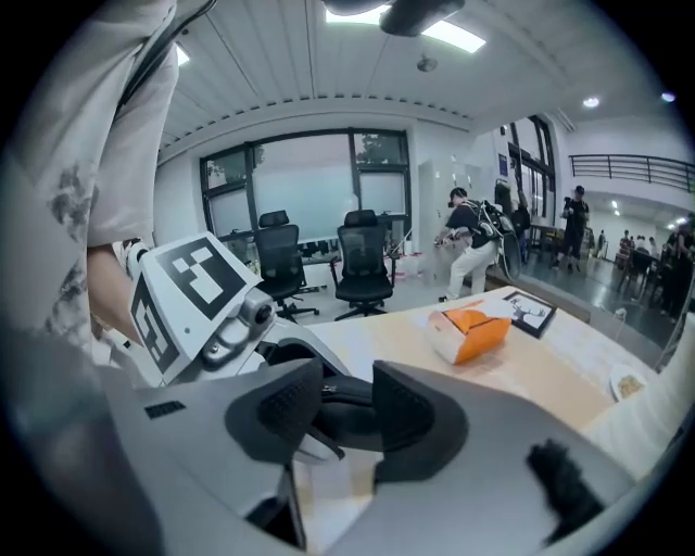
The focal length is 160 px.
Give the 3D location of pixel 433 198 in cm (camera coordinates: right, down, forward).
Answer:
(111.4, -108.1, 192.5)

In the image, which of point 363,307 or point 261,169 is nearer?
point 363,307

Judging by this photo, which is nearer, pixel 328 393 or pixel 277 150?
pixel 328 393

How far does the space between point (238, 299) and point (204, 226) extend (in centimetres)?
333.3

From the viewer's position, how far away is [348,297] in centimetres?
139.4

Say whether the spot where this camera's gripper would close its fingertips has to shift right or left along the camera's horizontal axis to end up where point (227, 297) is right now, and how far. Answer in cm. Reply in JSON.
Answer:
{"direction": "left", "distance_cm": 8.0}

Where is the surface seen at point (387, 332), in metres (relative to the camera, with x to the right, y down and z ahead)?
(0.080, 0.118, 0.343)

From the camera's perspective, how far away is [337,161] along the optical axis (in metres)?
2.239

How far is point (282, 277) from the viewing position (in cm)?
170.4

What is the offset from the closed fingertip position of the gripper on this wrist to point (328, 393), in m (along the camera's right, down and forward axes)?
(-0.010, 0.036, 0.004)

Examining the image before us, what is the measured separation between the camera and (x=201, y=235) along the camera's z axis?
0.335 feet

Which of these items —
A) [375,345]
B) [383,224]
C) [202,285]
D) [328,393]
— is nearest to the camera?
[202,285]

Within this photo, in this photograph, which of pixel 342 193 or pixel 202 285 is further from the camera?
pixel 342 193

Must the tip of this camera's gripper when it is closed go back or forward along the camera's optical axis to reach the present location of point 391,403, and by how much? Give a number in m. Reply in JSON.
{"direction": "back", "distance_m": 0.027}

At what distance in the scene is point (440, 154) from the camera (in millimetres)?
2035

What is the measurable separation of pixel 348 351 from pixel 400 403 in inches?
9.62

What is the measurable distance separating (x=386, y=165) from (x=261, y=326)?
294.9cm

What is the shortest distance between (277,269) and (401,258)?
1691mm

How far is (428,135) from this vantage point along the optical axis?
1.927m

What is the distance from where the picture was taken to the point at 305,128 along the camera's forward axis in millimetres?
1927

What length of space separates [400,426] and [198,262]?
6.55 inches

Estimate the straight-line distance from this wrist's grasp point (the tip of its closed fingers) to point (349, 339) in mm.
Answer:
242

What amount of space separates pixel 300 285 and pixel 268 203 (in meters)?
1.679

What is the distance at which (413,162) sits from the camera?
2178 mm

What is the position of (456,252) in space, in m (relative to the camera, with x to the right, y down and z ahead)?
(1.580, -0.393, 2.177)

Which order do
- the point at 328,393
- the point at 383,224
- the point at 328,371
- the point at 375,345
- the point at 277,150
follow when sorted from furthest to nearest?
1. the point at 277,150
2. the point at 383,224
3. the point at 375,345
4. the point at 328,371
5. the point at 328,393

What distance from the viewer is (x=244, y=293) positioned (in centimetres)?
11.3
